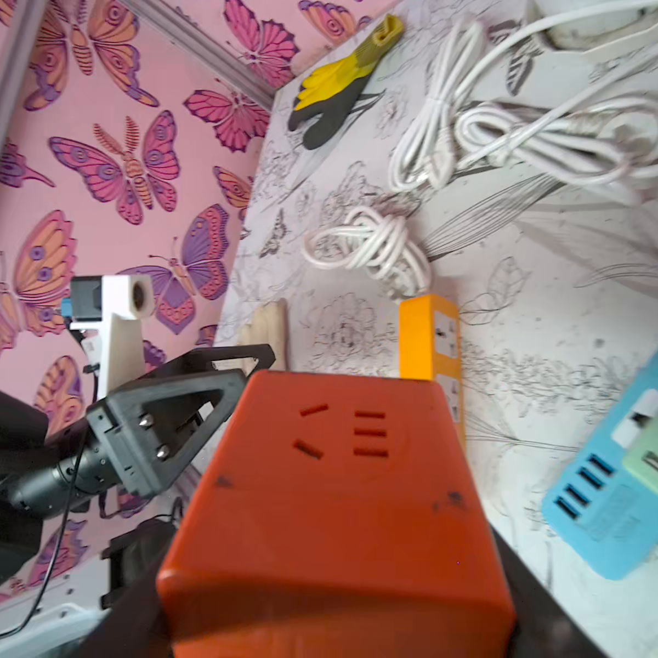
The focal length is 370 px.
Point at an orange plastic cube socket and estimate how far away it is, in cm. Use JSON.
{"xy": [329, 460], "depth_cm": 7.8}
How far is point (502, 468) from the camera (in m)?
0.281
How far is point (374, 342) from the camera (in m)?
0.409
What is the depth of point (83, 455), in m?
0.256
